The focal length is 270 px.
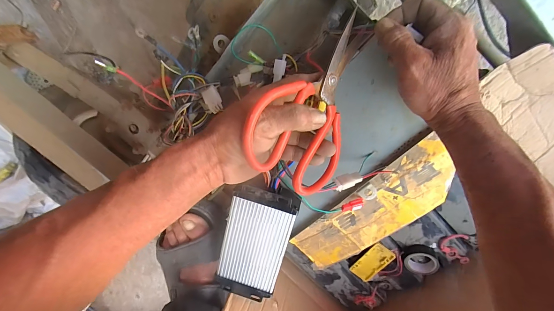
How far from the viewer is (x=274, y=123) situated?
0.792 ft

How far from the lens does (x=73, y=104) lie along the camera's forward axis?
0.64 meters

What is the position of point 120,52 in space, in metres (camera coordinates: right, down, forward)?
(-0.506, -0.335, 0.894)

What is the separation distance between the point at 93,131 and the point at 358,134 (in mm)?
682

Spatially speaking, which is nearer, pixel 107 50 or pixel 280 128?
pixel 280 128

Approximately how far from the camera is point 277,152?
262mm

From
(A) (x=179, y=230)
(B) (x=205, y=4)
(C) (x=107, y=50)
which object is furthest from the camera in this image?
(C) (x=107, y=50)

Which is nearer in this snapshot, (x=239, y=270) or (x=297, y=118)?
(x=297, y=118)

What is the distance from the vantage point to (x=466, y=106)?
0.771ft

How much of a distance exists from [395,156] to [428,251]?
198mm

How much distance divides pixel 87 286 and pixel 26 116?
351mm

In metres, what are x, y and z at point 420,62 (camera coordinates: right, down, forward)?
(0.125, -0.081, 0.236)

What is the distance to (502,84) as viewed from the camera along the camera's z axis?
324mm

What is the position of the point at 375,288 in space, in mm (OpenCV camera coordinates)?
(174, 237, 483)

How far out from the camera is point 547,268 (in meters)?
0.18

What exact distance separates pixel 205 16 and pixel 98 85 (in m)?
0.28

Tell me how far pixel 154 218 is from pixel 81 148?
1.048ft

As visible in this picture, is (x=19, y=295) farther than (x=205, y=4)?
No

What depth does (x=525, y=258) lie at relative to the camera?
19.2cm

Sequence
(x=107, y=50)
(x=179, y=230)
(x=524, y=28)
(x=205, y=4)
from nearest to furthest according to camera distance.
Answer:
1. (x=524, y=28)
2. (x=179, y=230)
3. (x=205, y=4)
4. (x=107, y=50)

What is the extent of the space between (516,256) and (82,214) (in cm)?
33.3

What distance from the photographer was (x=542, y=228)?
188 mm

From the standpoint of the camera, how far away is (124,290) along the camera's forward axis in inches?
39.36
